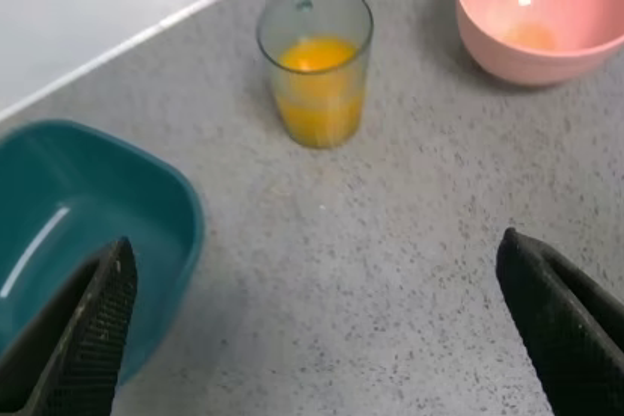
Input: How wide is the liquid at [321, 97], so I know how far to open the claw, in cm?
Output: 7.0 centimeters
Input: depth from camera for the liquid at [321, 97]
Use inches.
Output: 14.4 inches
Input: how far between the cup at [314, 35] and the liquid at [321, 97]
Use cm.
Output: 5.9 centimeters
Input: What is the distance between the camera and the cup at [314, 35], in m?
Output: 0.385 meters
